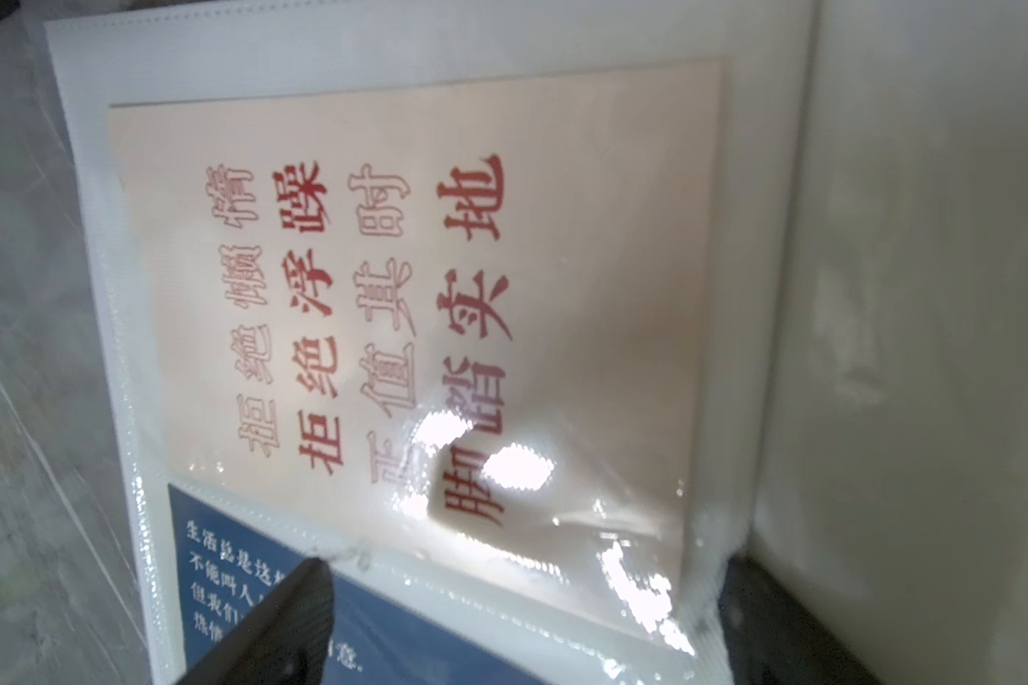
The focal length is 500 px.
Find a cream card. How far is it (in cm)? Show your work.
Pixel: (428, 262)
Edges: (414, 88), (452, 567)
Span in pixels = √((452 - 414)² + (567 - 88)²) = 481 px
Real span ≈ 9.8 cm
Distance = focal length · real span / span in pixels = 500 · 9.8 / 481 = 10.2 cm
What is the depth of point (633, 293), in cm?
8.4
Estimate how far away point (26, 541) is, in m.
0.199
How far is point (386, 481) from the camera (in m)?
0.116
